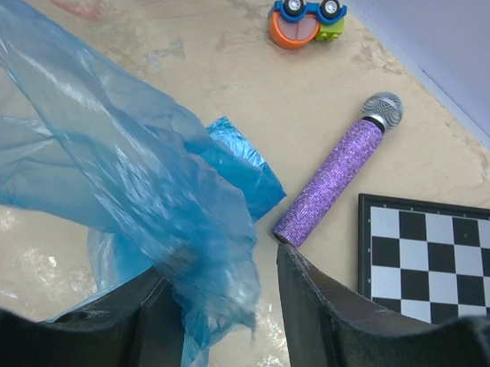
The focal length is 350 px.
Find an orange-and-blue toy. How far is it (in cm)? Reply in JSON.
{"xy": [296, 22], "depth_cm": 44.5}
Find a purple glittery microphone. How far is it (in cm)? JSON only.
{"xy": [383, 109], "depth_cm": 42.6}
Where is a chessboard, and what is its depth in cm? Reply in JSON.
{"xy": [436, 261], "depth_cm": 41.4}
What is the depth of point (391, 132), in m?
0.471
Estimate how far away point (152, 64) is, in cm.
45.2
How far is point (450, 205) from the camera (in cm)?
43.3
